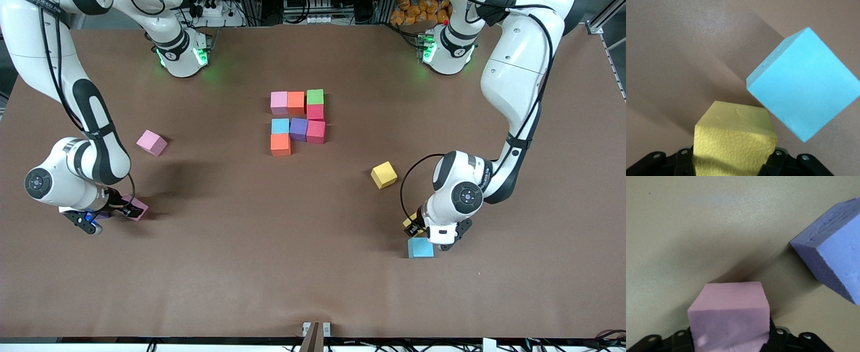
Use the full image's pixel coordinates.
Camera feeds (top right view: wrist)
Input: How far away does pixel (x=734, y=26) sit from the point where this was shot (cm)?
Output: It's 14.7 cm away.
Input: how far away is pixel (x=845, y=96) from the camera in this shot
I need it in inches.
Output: That's 3.8 in.
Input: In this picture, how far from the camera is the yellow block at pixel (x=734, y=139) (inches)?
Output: Looks like 4.0 in.
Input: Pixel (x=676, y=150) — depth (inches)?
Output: About 6.9 in.
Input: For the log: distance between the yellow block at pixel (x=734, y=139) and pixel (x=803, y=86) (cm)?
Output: Somewhere around 6.0 cm.
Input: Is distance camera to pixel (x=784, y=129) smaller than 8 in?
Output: yes
